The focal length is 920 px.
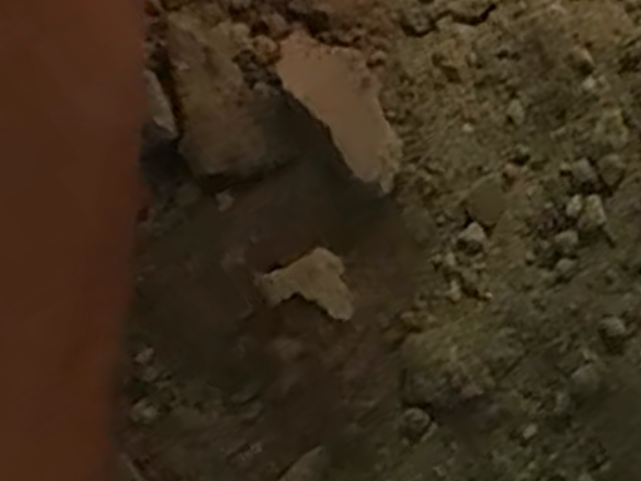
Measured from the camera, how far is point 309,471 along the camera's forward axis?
1.319 feet

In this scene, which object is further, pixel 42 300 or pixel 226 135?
pixel 226 135

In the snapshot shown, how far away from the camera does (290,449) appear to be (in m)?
0.41

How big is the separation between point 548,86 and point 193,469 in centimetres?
22.7

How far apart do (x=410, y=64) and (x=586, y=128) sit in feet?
0.28

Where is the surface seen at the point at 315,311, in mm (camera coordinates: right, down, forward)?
(-1, 30, 395)

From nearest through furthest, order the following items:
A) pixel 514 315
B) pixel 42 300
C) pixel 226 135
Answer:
pixel 42 300 < pixel 514 315 < pixel 226 135

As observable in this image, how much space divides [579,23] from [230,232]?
177 millimetres

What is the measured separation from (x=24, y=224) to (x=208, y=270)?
0.482 ft

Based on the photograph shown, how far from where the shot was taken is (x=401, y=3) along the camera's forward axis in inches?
17.70

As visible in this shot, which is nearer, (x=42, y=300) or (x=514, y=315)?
(x=42, y=300)

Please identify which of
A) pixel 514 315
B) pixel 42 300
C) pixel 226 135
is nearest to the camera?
pixel 42 300

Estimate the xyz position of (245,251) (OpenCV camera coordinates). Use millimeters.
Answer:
(-29, 5, 409)

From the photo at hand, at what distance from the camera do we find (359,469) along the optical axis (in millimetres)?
394

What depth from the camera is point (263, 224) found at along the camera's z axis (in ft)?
1.33

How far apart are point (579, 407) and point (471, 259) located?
0.261 ft

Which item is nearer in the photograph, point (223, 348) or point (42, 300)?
point (42, 300)

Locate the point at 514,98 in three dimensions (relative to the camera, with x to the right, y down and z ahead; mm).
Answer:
(86, -63, 409)

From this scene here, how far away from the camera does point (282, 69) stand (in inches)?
15.66

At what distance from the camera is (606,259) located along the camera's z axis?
36.6cm

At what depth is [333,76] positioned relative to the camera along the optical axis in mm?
397

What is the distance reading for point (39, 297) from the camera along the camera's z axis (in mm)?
273
